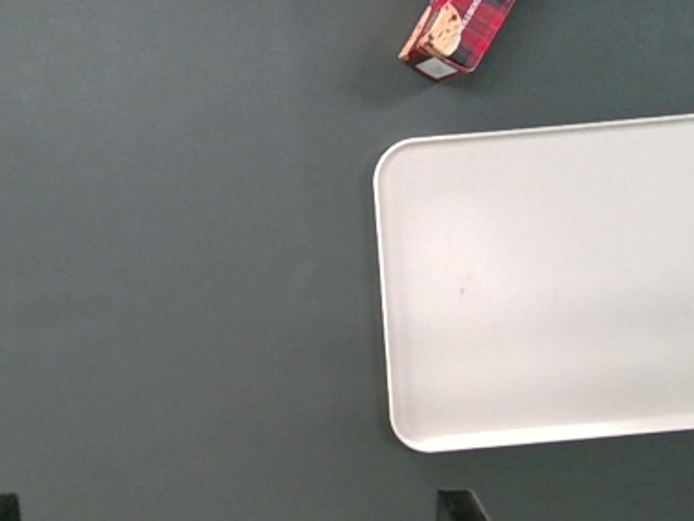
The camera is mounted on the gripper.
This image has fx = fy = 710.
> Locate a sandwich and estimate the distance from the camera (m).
This image doesn't seem to have a sandwich in it.
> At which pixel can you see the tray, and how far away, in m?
(610,277), 0.611 metres
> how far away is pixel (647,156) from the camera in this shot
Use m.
I'd say 0.600 metres.
